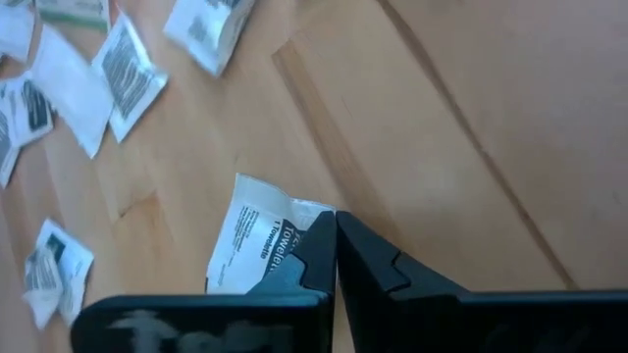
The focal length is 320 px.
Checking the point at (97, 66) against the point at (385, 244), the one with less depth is the point at (385, 244).
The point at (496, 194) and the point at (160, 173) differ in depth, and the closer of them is the point at (496, 194).
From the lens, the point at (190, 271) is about 15 centimeters away.
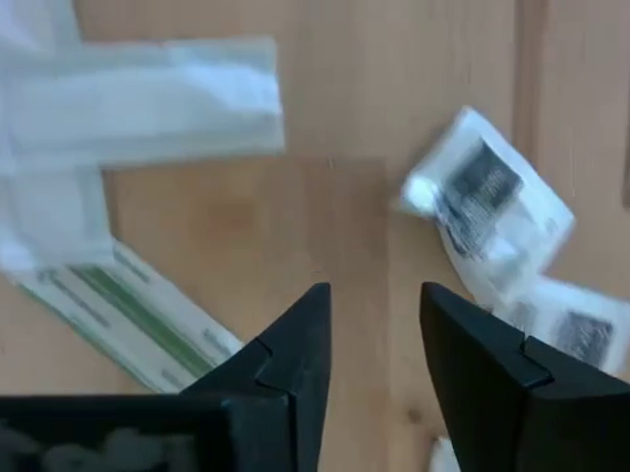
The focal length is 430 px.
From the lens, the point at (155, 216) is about 14 centimeters away.
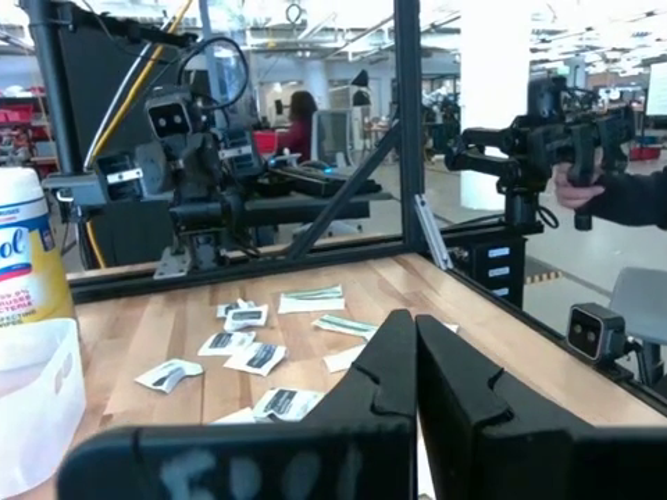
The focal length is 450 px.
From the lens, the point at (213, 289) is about 69 centimeters away.
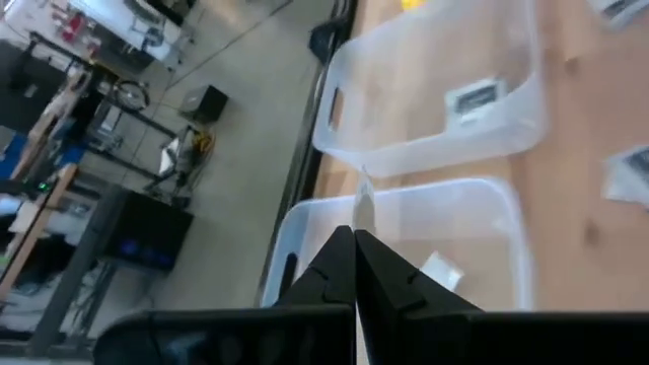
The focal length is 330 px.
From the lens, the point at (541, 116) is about 26 centimeters away.
